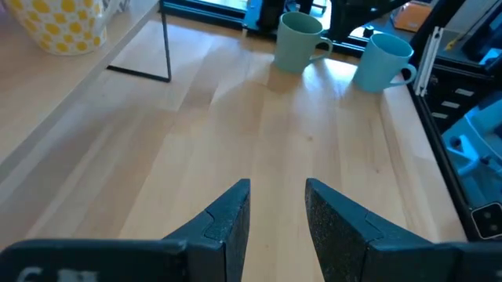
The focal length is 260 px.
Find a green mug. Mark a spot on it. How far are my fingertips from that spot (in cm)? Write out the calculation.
Where the fingertips would meet: pixel (276, 188), depth ≈ 11.0 cm
Green mug: pixel (302, 42), depth ≈ 49.7 cm
Forward = object depth − fingertip depth = 49.7 − 11.0 = 38.7 cm
Right of the fingertips ≈ 8.6 cm
Down from the fingertips ≈ -21.8 cm
Total distance = √(forward² + right² + down²) = √(38.7² + 8.6² + (-21.8)²) = 45.2 cm
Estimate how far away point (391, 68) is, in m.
0.51
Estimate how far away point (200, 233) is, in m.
0.06
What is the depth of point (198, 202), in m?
0.34
